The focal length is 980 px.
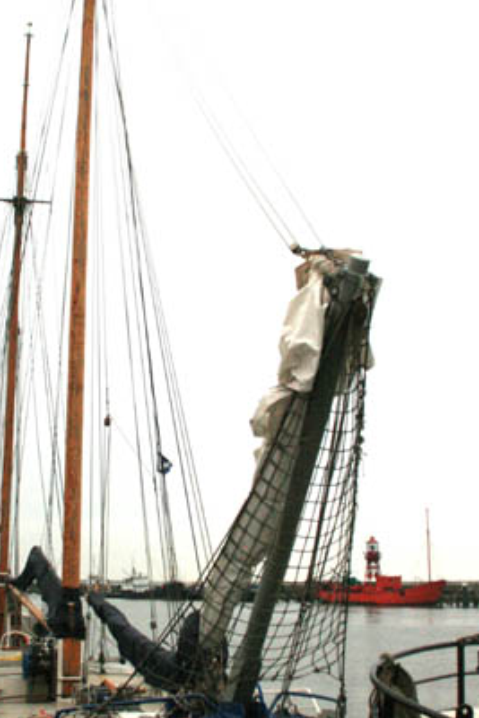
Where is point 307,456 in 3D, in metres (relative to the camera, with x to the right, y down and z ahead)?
(0.71, 1.03, 10.34)

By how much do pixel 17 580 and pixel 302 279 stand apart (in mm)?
10525

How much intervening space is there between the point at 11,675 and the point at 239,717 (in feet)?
19.1

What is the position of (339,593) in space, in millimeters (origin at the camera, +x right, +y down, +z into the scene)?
(1132, 2663, 11188)

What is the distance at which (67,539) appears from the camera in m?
13.5

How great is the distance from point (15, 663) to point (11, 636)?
17.3ft

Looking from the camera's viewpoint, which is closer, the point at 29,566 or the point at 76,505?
the point at 76,505

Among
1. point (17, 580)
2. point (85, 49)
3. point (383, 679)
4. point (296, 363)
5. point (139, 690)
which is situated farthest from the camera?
point (17, 580)

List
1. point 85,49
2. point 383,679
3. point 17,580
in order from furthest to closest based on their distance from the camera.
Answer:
point 17,580 → point 85,49 → point 383,679

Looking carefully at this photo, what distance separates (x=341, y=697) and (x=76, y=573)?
3.85 meters

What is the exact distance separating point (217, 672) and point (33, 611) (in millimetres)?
6813

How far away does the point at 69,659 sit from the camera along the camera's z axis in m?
13.2

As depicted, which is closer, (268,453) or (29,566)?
(268,453)

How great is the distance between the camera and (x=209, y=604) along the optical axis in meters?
10.7

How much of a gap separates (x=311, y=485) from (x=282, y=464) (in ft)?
1.33

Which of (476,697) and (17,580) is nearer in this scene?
(17,580)

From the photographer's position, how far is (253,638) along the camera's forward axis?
1037 cm

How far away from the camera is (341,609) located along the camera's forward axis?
1136cm

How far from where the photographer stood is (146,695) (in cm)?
1274

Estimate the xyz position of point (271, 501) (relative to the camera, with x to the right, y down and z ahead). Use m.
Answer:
(0.34, 1.52, 10.42)

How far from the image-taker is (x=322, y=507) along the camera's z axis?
413 inches

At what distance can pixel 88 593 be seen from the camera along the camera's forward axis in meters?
13.5

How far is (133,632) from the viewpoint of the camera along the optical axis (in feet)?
41.3
